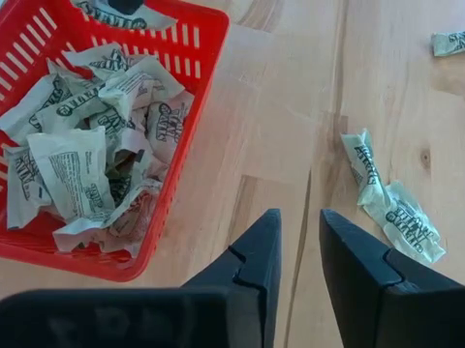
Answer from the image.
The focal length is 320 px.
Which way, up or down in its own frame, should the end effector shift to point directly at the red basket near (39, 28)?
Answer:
up
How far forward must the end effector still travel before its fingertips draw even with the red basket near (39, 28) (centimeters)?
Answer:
10.2 centimeters
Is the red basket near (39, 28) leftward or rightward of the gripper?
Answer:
left
